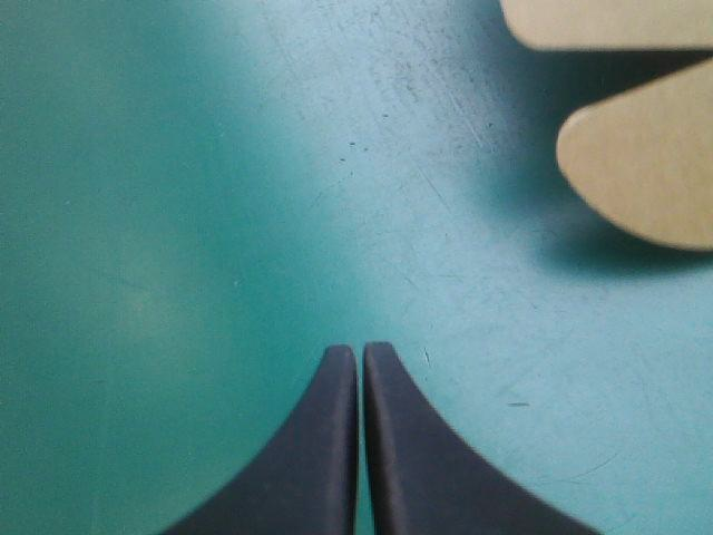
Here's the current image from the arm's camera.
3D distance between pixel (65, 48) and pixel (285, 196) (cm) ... 23.5
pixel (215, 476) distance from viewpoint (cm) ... 27.9
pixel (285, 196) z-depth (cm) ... 34.2
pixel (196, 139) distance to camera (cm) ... 37.2
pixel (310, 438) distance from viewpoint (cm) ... 8.0
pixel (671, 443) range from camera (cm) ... 25.4
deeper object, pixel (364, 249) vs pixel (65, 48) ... pixel (65, 48)
